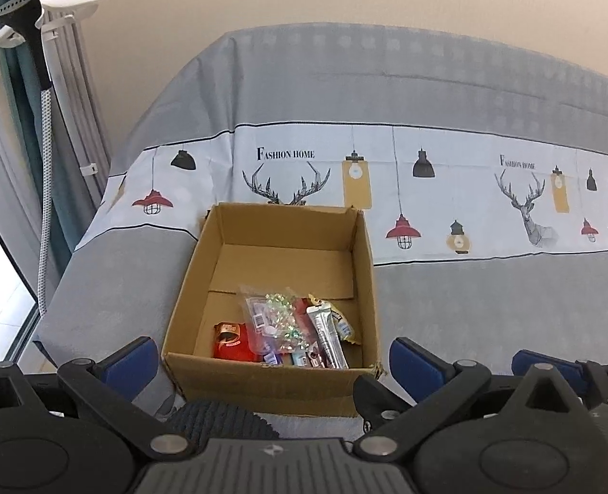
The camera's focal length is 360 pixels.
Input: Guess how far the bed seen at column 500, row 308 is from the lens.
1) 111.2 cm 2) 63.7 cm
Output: 2)
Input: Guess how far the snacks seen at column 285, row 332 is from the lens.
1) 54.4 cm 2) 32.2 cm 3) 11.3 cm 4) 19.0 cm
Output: 1)
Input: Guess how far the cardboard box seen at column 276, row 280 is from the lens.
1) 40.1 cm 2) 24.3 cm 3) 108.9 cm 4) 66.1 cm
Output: 4)
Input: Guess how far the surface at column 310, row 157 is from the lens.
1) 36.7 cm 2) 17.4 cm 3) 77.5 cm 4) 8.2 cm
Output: 3)
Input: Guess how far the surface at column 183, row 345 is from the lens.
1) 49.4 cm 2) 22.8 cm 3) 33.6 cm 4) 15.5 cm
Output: 1)
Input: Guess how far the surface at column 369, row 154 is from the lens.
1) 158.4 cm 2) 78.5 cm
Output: 2)
